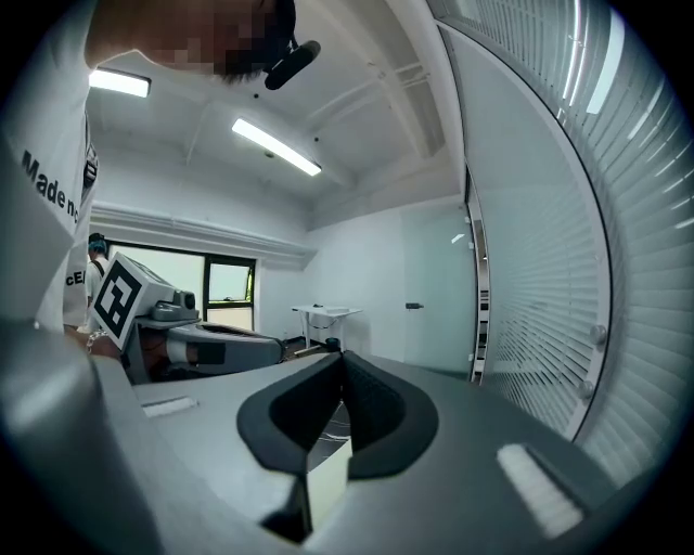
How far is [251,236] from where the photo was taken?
7.644ft

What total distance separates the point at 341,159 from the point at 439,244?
2.111 m

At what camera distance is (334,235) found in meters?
3.110

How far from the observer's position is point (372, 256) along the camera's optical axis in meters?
2.561

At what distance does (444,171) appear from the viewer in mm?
2027

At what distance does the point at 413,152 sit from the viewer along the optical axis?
2288mm

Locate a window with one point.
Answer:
(206, 282)

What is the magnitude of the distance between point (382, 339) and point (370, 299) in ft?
2.112

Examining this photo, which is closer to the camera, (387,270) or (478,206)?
(478,206)

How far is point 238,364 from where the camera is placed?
0.111 metres

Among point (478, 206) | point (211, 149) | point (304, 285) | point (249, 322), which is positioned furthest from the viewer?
point (304, 285)

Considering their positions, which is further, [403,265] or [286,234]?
[286,234]

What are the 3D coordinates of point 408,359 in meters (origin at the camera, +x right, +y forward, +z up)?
(0.860, 2.004, -1.175)

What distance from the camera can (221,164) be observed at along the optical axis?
2.082 meters

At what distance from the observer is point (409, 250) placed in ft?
6.944

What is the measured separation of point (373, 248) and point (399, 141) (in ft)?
5.833

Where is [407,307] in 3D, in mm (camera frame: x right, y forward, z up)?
(807, 2031, -446)

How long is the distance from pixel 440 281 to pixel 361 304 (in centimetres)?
125.0
